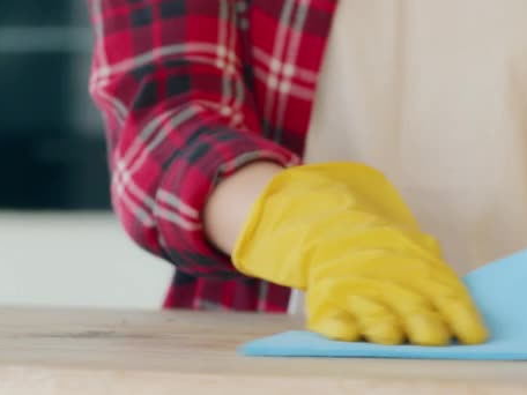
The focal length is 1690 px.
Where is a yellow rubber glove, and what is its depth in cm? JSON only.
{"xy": [355, 258], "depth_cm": 109.3}
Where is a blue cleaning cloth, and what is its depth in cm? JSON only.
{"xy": [498, 304], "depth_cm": 104.9}
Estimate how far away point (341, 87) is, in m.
1.513
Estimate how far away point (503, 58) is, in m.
1.469
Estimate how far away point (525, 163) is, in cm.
147.8
